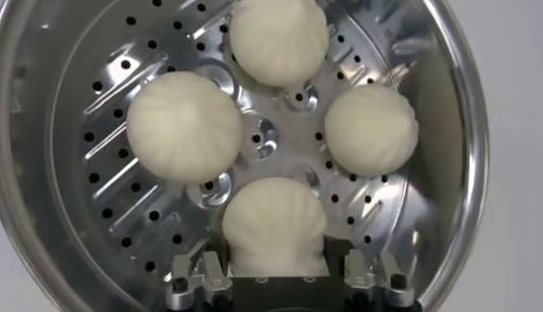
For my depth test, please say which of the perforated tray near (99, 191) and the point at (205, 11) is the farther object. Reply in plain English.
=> The point at (205, 11) is further.
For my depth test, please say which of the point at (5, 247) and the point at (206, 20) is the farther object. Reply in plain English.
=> The point at (5, 247) is further.
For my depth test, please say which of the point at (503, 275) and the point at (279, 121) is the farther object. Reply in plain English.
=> The point at (503, 275) is further.
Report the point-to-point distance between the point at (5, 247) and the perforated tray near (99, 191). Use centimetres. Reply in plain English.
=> I get 19.4 centimeters.
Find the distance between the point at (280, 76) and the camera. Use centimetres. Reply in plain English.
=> Somewhere near 23.6 centimeters.
